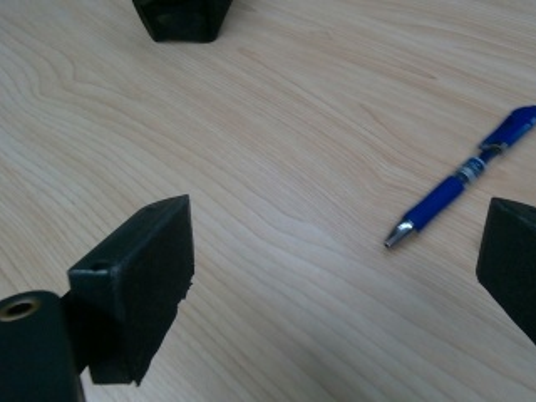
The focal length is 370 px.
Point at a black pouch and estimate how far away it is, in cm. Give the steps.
Position in the image: (183, 17)
Edge pixels: (141, 21), (223, 21)
Apparent span = 223 − 141 = 82 px
Physical span ≈ 6.5 cm
Distance from the camera = focal length × physical span ÷ apparent span = 370 × 6.5 ÷ 82 = 29.3 cm
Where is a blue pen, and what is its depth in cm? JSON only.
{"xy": [468, 171], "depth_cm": 19.1}
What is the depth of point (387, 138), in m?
0.224
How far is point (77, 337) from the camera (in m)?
0.064
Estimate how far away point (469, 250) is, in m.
0.175
